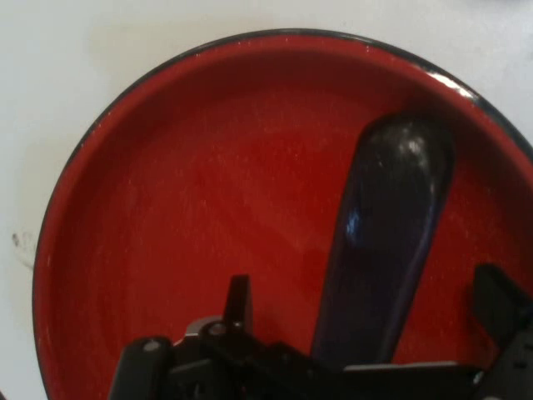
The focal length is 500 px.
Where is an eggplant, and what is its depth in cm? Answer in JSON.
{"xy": [392, 225], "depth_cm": 19.2}
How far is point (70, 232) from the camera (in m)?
0.24
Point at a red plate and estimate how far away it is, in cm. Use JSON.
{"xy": [166, 209], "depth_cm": 25.6}
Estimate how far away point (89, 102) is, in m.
0.28
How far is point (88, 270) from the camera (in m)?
0.26
